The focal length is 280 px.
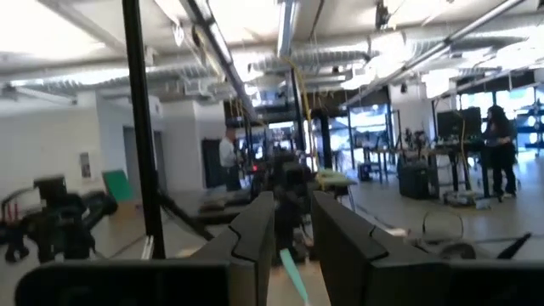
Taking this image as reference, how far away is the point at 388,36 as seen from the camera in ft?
15.046

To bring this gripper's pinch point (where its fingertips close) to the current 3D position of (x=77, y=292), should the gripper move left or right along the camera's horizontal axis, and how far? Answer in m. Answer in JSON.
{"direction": "left", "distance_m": 0.035}

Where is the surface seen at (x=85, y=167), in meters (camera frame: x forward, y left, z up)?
(4.882, 3.327, -0.195)

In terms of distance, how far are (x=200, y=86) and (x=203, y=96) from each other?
38.7cm

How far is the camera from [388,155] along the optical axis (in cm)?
543.1

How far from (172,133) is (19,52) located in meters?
2.571

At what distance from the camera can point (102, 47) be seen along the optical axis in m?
4.031

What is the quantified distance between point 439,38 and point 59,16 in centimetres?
547.5

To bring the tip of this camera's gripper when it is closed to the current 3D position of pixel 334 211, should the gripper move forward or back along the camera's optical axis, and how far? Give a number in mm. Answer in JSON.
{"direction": "back", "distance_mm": 23}

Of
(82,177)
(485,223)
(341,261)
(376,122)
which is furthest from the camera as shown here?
(376,122)

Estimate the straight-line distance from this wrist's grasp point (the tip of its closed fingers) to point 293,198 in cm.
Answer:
51.4

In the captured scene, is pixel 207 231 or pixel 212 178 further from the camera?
pixel 212 178

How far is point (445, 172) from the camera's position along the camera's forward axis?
472.3 centimetres

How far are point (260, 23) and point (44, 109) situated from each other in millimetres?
4063

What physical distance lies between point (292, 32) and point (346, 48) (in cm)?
116.7

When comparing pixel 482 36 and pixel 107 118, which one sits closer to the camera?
pixel 482 36

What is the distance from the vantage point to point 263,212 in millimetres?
84

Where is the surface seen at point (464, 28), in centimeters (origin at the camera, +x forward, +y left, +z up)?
(404.1, -287.9, 190.0)

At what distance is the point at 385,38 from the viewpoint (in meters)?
4.595

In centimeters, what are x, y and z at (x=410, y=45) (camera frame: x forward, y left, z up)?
(458.5, -234.1, 186.2)

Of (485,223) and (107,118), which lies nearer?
(485,223)

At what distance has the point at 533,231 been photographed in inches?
115.65

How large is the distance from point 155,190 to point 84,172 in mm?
5122

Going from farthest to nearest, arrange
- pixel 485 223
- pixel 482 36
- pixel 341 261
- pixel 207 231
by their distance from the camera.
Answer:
pixel 482 36, pixel 485 223, pixel 207 231, pixel 341 261

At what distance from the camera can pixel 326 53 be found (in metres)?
4.773

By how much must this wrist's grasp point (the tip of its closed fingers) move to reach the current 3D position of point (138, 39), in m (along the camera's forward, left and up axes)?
(0.633, 0.372, 0.336)

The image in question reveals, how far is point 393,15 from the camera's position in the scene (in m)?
4.152
